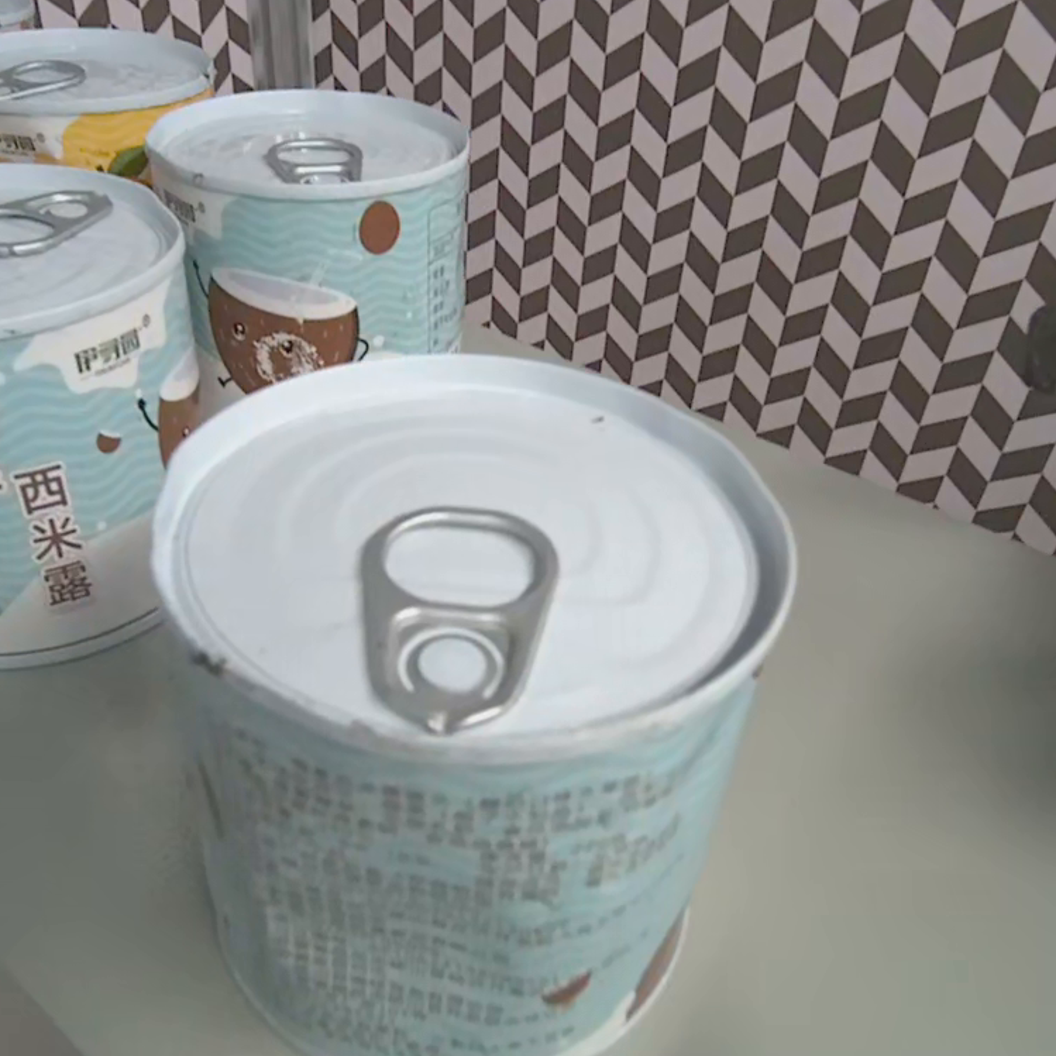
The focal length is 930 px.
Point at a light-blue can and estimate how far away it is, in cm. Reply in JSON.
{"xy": [317, 186], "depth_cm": 19.5}
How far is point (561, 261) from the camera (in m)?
0.688
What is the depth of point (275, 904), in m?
0.110
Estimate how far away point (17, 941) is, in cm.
13.7
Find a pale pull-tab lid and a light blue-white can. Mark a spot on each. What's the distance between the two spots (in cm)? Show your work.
Pale pull-tab lid: at (449, 657), depth ≈ 9.5 cm
Light blue-white can: at (467, 557), depth ≈ 10.8 cm
Offset in the image plane ≈ 1.0 cm
Depth offset = 10.8 - 9.5 = 1.3 cm
Distance = √(offset in the image plane² + depth offset²) = √(1.0² + 1.3²) = 1.6 cm
